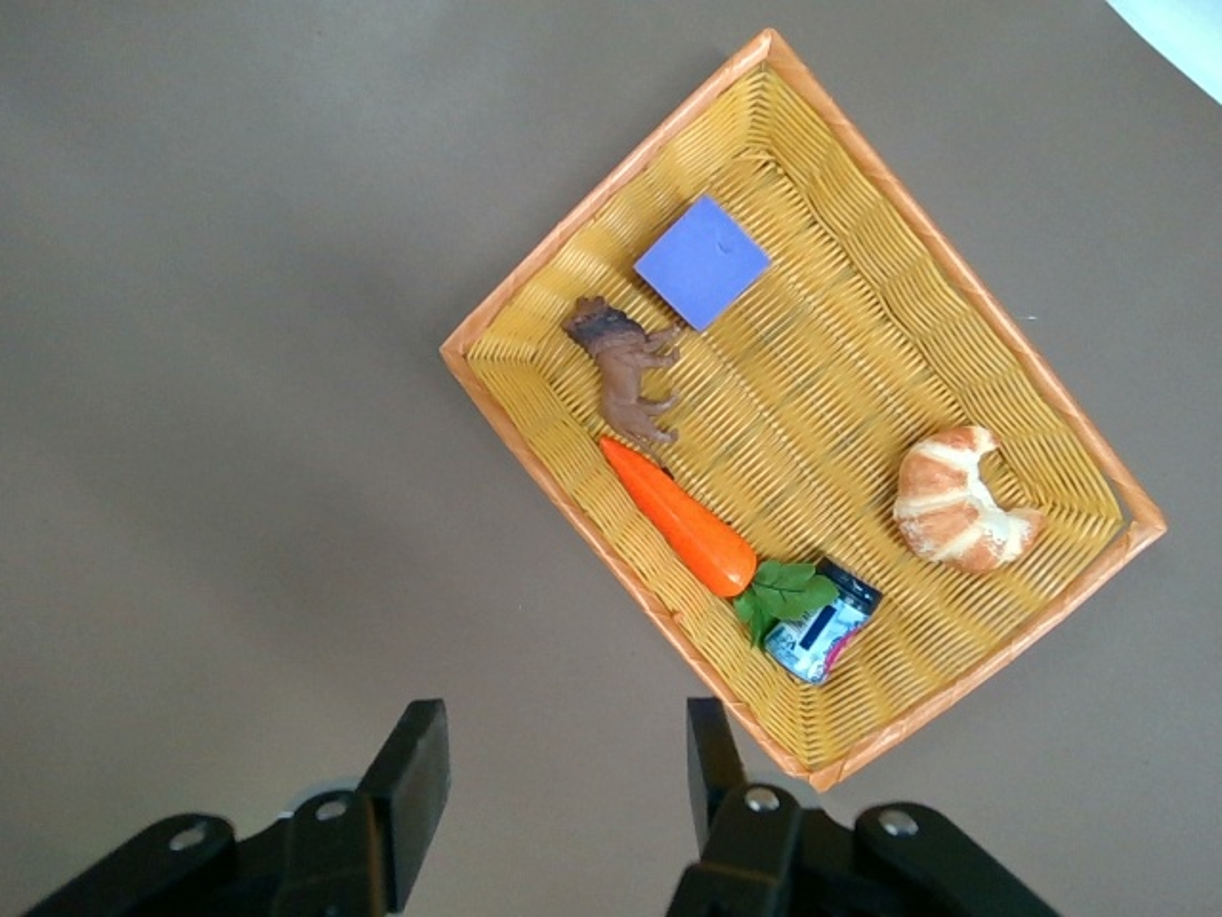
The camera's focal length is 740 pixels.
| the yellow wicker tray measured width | 392 mm |
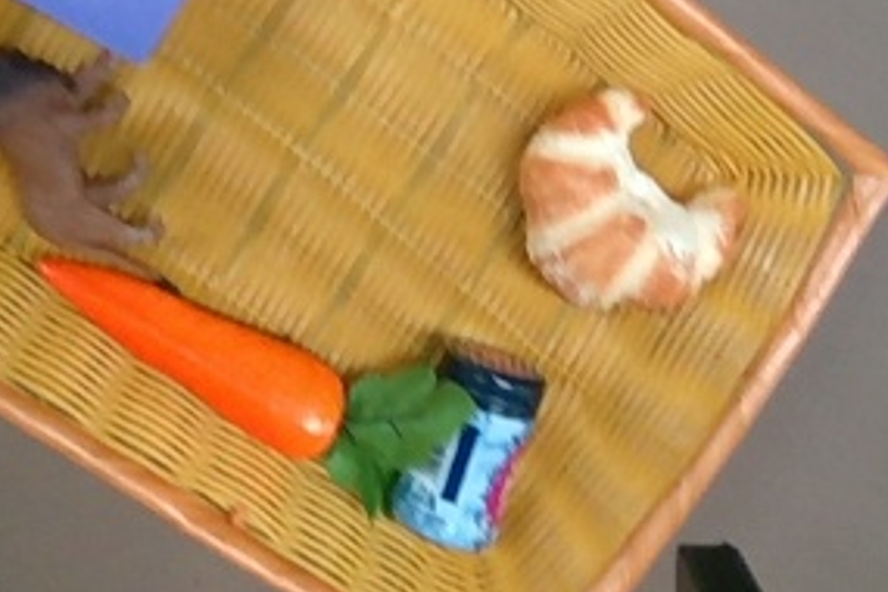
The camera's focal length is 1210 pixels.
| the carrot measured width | 32 mm |
